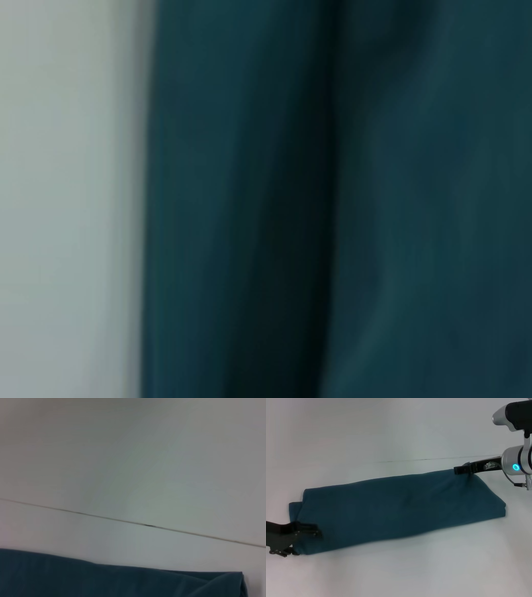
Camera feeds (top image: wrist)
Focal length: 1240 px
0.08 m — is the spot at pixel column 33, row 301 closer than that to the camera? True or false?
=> False.
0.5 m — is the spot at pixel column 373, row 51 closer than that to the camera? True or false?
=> True.
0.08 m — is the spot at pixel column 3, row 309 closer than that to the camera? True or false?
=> False.
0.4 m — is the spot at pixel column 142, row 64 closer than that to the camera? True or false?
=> True.
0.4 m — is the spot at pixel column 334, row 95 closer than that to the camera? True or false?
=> True.
